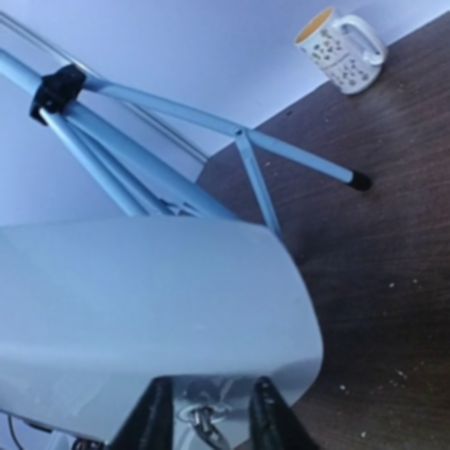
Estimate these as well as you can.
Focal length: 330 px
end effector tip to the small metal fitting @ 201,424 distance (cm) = 2.0
